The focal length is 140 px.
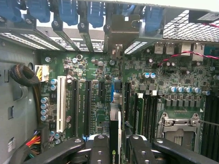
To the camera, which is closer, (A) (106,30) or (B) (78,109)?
(A) (106,30)

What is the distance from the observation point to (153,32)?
0.364 ft

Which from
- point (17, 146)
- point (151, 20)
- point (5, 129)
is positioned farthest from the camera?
point (17, 146)

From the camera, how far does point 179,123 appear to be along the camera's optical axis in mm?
229

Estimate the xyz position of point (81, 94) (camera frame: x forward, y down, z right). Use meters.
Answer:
(0.219, 0.020, -0.045)

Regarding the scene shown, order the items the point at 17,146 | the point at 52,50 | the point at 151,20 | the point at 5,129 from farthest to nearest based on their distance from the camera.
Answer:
the point at 52,50 > the point at 17,146 > the point at 5,129 > the point at 151,20

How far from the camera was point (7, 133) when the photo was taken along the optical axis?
152 mm

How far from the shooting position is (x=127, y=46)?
14.7 cm

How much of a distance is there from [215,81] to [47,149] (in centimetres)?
30.0

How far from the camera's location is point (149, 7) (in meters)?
0.097

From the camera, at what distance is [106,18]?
105 mm

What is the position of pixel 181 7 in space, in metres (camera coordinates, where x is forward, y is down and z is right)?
(0.071, -0.039, 0.038)

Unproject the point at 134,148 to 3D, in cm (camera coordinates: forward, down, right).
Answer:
(8.7, 4.2, 1.6)

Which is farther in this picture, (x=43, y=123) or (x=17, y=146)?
(x=43, y=123)

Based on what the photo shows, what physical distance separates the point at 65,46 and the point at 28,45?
0.146 feet

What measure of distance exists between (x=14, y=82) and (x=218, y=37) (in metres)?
0.251

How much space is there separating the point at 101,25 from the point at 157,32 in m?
0.046

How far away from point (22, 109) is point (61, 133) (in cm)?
7.2

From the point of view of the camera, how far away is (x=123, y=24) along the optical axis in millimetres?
106

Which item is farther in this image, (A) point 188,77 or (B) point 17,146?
(A) point 188,77

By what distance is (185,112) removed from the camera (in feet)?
0.761

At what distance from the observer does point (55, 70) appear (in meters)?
0.214
